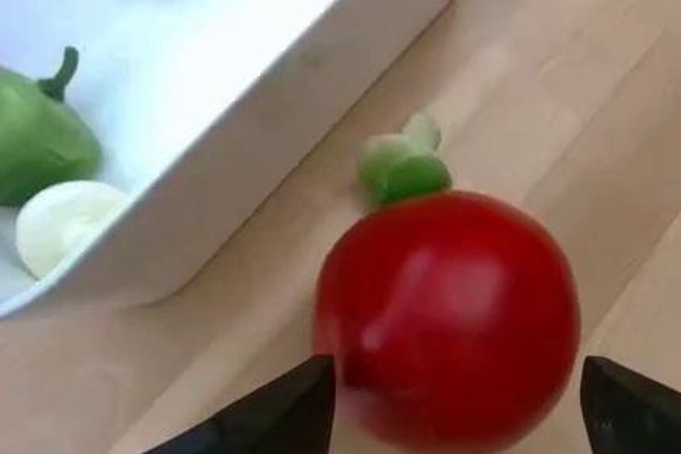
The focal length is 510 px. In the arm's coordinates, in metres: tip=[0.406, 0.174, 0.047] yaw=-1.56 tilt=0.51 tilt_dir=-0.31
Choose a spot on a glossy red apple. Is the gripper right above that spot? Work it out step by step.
Glossy red apple: at (448, 320)
Going straight down, the gripper lands at: (462, 378)
Offset right in the image ~ -0.005 m
Offset up in the image ~ 0.012 m
Image right, in the arm's axes = (cos(yaw), sin(yaw)) = (cos(-1.56), sin(-1.56)) = (0.011, -1.000)
Image up, in the arm's axes = (-sin(yaw), cos(yaw)) = (1.000, 0.011)
Move = offset right * image right + offset up * image up = -0.005 * (0.011, -1.000) + 0.012 * (1.000, 0.011) = (0.012, 0.005) m
Goal = tip + move = (0.406, 0.174) + (0.012, 0.005) = (0.418, 0.179) m
Length of the move = sqrt(0.012**2 + 0.005**2) = 0.013 m
Lined up (within 0.02 m)? 0.013 < 0.02, so yes
